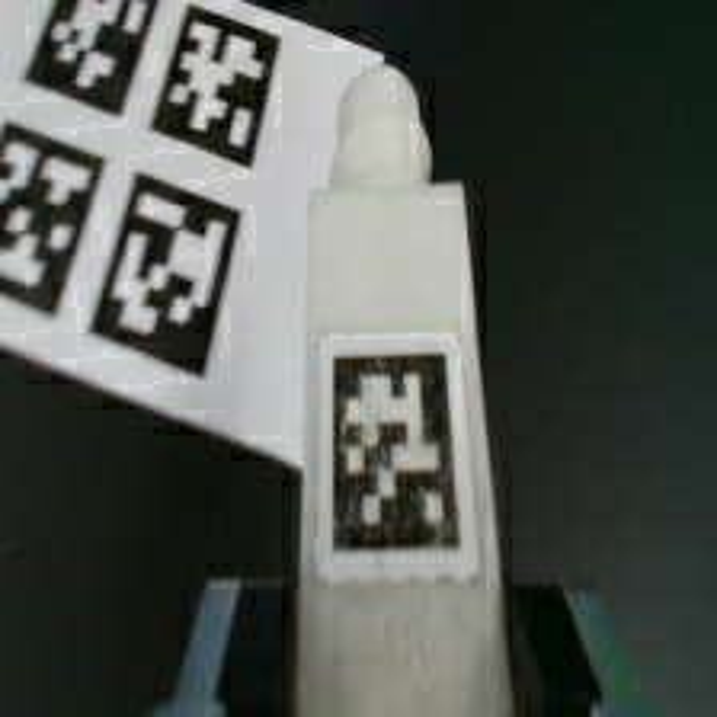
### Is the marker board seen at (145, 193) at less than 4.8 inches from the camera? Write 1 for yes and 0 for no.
0

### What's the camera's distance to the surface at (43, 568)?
about 7.0 inches

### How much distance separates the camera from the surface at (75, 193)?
about 8.5 inches

